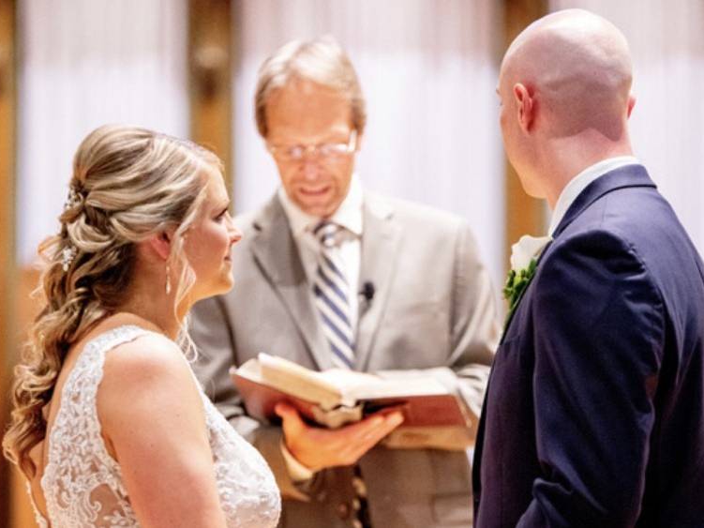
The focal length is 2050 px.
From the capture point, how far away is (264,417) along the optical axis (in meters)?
5.61

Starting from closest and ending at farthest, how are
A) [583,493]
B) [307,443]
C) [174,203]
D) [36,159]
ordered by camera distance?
[583,493]
[174,203]
[307,443]
[36,159]

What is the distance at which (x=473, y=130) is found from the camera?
9.64m

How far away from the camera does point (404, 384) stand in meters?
5.30

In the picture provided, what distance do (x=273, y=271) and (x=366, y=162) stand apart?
3.70 m

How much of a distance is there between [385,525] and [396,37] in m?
4.39

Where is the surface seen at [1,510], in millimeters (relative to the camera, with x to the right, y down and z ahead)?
(-1590, 1118, 9315)

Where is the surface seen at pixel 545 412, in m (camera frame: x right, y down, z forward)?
(0.29, 0.22, 3.11)

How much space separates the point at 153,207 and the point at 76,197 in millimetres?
187

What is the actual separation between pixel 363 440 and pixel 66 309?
162cm

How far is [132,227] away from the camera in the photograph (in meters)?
3.83

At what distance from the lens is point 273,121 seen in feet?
20.1

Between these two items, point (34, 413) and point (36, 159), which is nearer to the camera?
point (34, 413)

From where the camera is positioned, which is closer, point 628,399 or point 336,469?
point 628,399

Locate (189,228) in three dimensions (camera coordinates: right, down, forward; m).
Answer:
(-0.31, -0.07, 3.95)

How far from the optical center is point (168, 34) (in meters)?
9.54

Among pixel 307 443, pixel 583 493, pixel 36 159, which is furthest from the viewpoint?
pixel 36 159

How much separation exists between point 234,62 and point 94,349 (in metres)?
5.90

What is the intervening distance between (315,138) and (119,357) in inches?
98.2

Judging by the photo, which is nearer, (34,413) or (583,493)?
(583,493)

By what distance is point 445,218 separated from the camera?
20.2 feet

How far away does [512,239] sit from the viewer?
31.2 feet

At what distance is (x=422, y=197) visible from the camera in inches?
379
